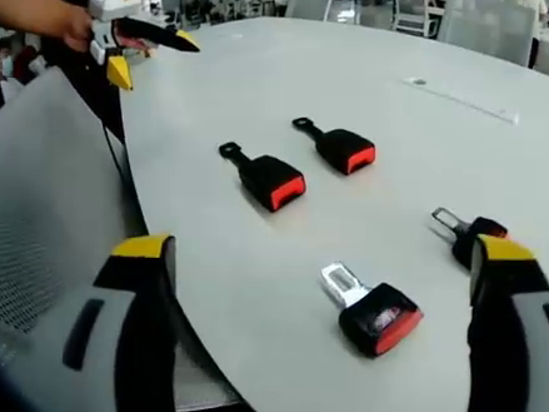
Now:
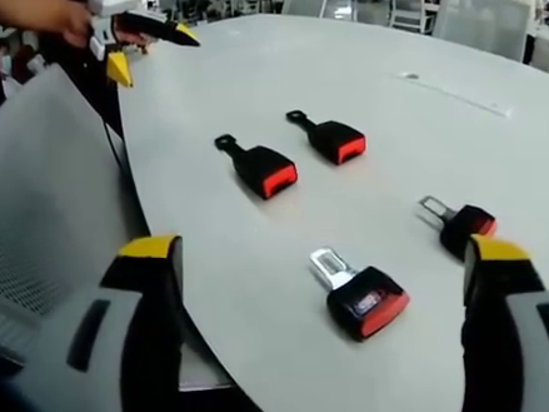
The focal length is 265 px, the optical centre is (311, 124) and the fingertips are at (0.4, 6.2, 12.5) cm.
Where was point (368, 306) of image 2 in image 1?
[383, 324]
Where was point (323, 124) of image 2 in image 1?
[331, 132]
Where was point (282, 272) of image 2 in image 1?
[290, 288]
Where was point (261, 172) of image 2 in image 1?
[269, 183]
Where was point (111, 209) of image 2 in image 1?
[111, 216]
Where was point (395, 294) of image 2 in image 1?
[410, 311]
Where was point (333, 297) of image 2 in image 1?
[346, 315]
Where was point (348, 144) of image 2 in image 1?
[357, 154]
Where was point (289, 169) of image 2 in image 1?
[297, 181]
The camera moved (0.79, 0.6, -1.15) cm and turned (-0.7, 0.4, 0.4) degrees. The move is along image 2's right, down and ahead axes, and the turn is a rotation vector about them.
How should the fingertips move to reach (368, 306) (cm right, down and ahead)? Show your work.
In image 1: (383, 324)
Lens distortion: too large to triangulate
Depth ≈ 15.0 cm
Right of the camera ≈ 4.0 cm
Down from the camera ≈ 12.7 cm
From the fingertips = (right, down, depth) - fingertips = (4.0, 12.7, 15.0) - (0.4, 6.2, 12.5) = (3.6, 6.5, 2.5) cm
Between the fingers? no
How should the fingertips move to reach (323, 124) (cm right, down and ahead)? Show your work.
In image 1: (331, 132)
Lens distortion: small
Corrected for the turn = (331, 132) rotated by (0.7, -0.4, -0.4) degrees = (329, 129)
Shift in x = 329 - 323 = 6 px, too small to triangulate
Depth ≈ 36.9 cm
Right of the camera = (x - centre x) × depth / focal length = (323 - 311) × 36.9 / 265 = 1.7 cm
Down from the camera = (y - centre y) × depth / focal length = (124 - 124) × 36.9 / 265 = 0.0 cm
From the fingertips = (right, down, depth) - fingertips = (1.7, 0.0, 36.9) - (0.4, 6.2, 12.5) = (1.3, -6.2, 24.4) cm
Between the fingers? no
